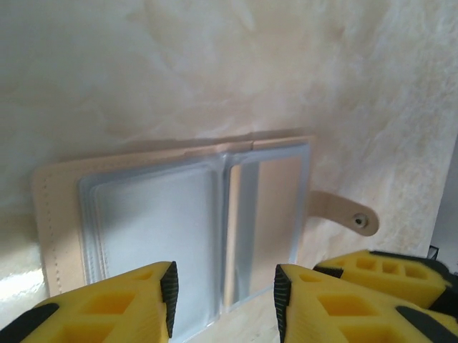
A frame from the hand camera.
In the pointing direction, the distance still to close between the jaws and the card holder seen at (x=193, y=207) is 5 centimetres.
With the gripper as reference, the card holder seen at (x=193, y=207) sits to the left.
